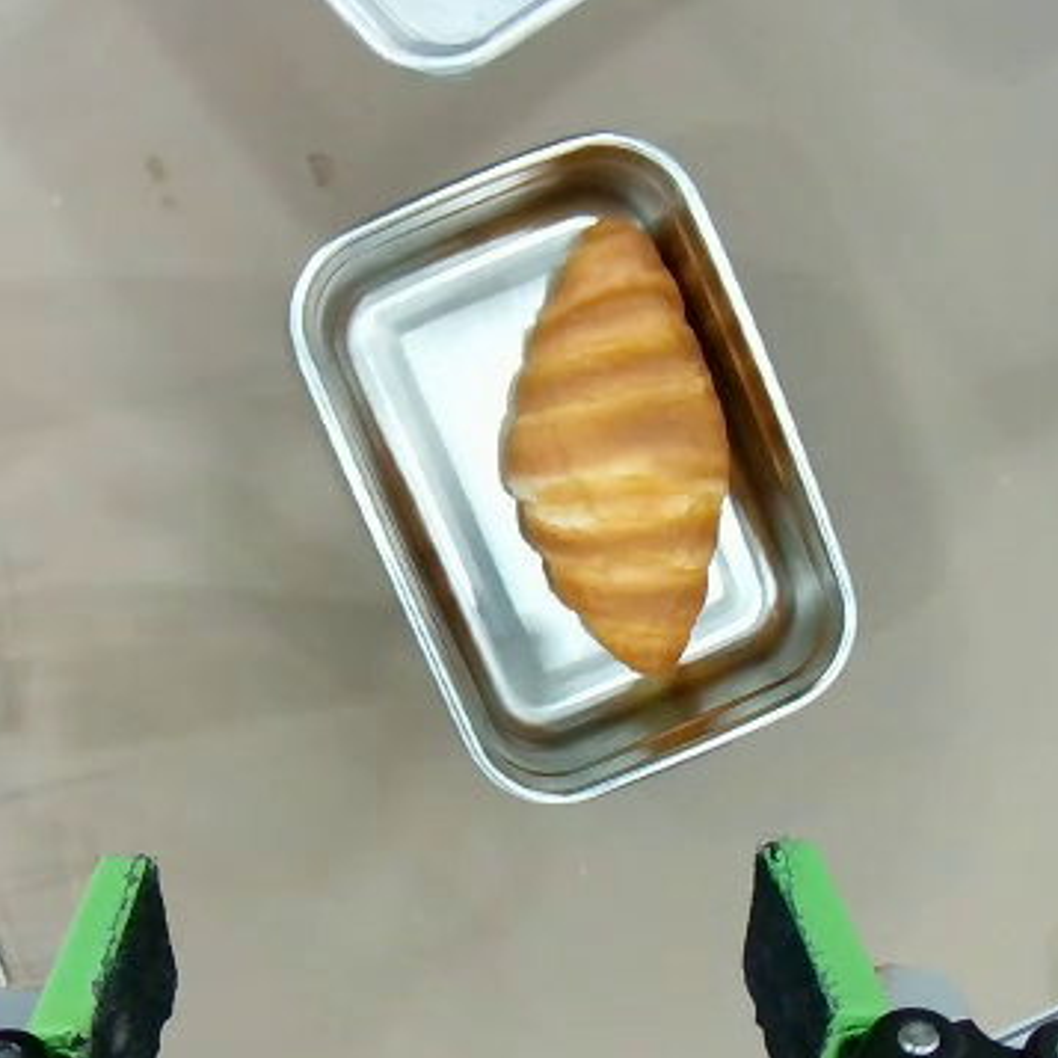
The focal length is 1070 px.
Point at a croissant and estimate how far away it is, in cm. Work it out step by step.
Position in the image: (617, 469)
Edges: (582, 620), (658, 257)
Apparent span = √((658 − 582)² + (620 − 257)²) = 371 px
Real span ≈ 11.9 cm
Distance = focal length × real span ÷ apparent span = 1070 × 11.9 ÷ 371 = 34.3 cm
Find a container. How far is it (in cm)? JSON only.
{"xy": [413, 312], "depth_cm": 35.6}
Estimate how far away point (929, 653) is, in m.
0.368
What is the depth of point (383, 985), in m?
0.390
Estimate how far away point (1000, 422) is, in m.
0.356
